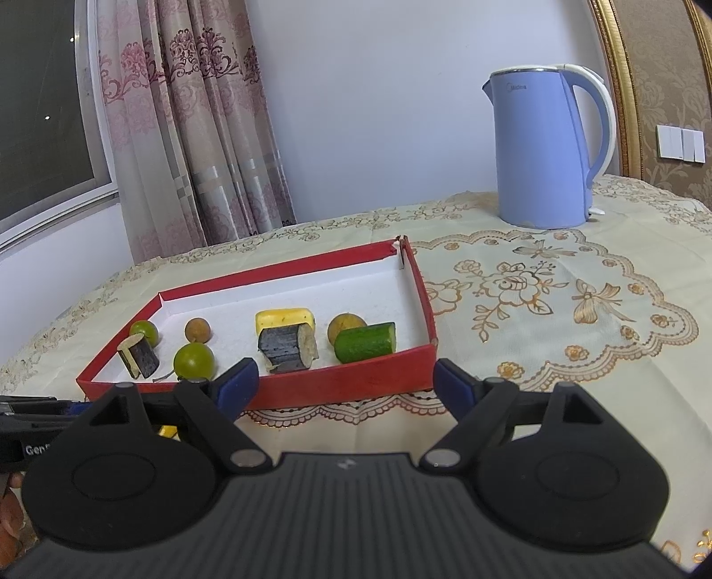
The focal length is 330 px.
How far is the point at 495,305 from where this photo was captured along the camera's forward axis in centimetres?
26.4

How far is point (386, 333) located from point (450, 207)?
418 mm

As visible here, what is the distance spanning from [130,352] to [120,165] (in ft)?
2.773

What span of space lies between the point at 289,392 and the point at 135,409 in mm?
137

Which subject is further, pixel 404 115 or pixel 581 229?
pixel 404 115

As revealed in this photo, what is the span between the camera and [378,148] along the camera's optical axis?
1111mm

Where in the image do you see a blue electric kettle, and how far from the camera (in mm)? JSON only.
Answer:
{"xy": [549, 146], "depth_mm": 355}

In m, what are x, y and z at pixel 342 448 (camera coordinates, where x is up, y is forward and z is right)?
(-0.094, 0.172, -0.001)

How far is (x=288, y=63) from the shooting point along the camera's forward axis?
110.7cm

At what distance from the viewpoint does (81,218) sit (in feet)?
2.626

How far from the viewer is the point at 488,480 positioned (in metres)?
0.046

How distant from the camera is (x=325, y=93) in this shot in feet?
3.624

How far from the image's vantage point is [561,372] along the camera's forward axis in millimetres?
175

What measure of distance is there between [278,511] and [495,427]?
49 mm

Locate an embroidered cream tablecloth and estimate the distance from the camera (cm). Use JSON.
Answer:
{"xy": [556, 312], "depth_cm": 23.0}

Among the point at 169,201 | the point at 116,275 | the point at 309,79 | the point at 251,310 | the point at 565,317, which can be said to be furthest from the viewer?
the point at 309,79

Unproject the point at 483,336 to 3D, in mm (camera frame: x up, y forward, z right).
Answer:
(-41, 232, 104)

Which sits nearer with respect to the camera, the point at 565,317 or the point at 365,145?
the point at 565,317

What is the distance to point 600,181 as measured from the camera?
21.52 inches
